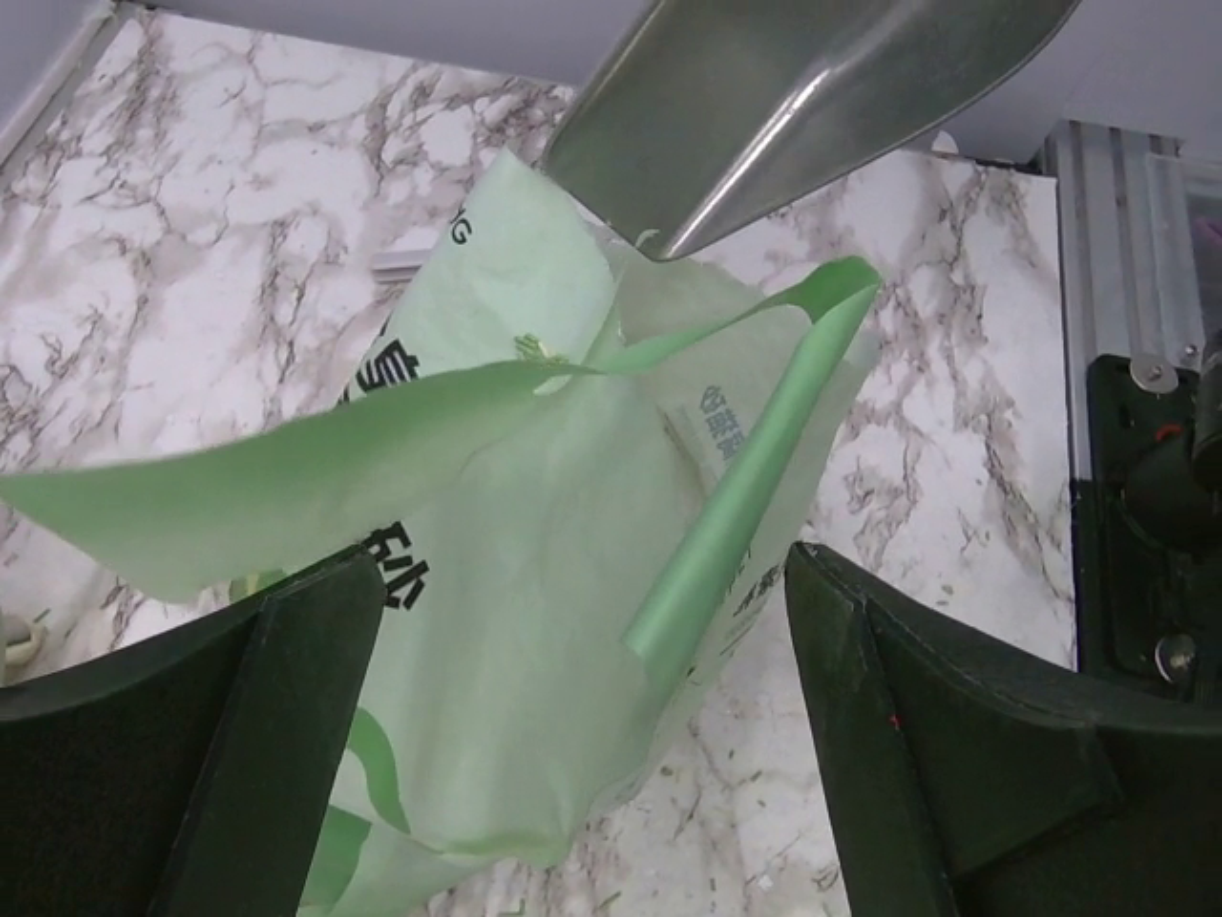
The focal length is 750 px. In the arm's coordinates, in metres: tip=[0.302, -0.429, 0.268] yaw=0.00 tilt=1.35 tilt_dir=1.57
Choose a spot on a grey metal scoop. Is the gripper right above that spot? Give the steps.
Grey metal scoop: at (728, 106)
Spot straight below the gripper: (588, 734)
Error right in the image: about 0.037 m
Error up in the image: about 0.125 m
Image right, in the arm's axes = (cos(yaw), sin(yaw)) = (cos(0.00), sin(0.00)) = (1.000, 0.000)
Image up, in the arm's axes = (-sin(yaw), cos(yaw)) = (0.000, 1.000)
Move = error right * image right + error up * image up = 0.037 * (1.000, 0.000) + 0.125 * (0.000, 1.000) = (0.037, 0.125) m
Goal = tip + move = (0.302, -0.429) + (0.037, 0.125) = (0.339, -0.304) m
Length of the move = sqrt(0.037^2 + 0.125^2) = 0.130 m
Lined up (within 0.02 m)? 0.130 >= 0.02, so no
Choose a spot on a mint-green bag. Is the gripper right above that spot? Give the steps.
Mint-green bag: at (579, 467)
Spot straight below the gripper: (588, 734)
Error right in the image: about -0.002 m
Error up in the image: about 0.033 m
Image right, in the arm's axes = (cos(yaw), sin(yaw)) = (cos(0.00), sin(0.00)) = (1.000, 0.000)
Image up, in the arm's axes = (-sin(yaw), cos(yaw)) = (0.000, 1.000)
Move = error right * image right + error up * image up = -0.002 * (1.000, 0.000) + 0.033 * (0.000, 1.000) = (-0.002, 0.033) m
Goal = tip + move = (0.302, -0.429) + (-0.002, 0.033) = (0.300, -0.396) m
Length of the move = sqrt((-0.002)^2 + 0.033^2) = 0.033 m
Lined up (within 0.02 m)? 0.033 >= 0.02, so no
